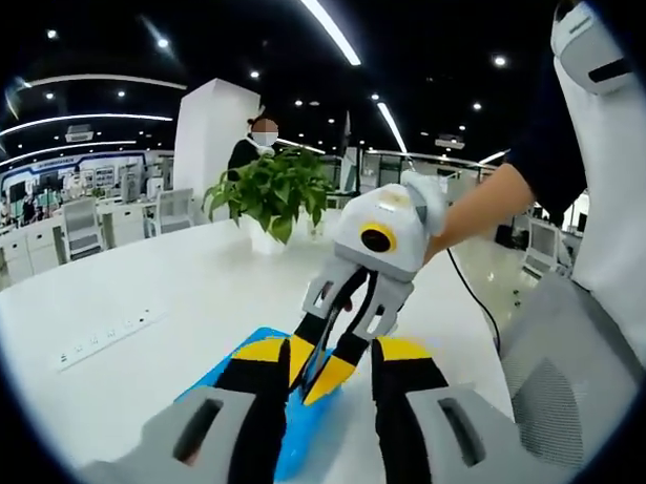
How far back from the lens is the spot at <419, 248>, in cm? 15.2 cm.
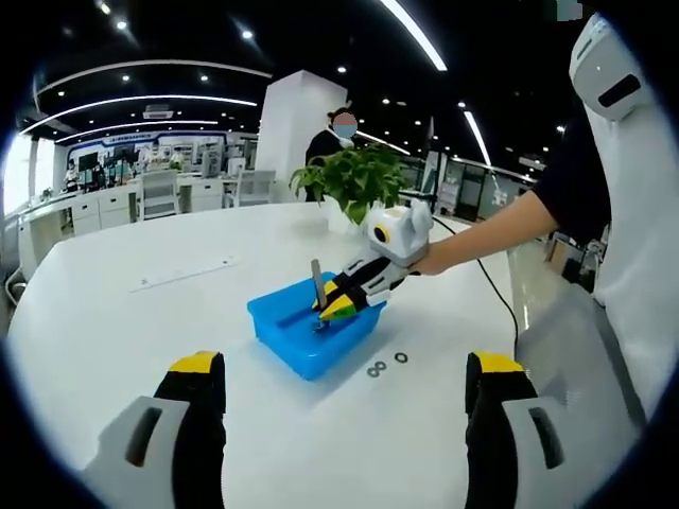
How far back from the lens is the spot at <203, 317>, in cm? 28.5 cm.
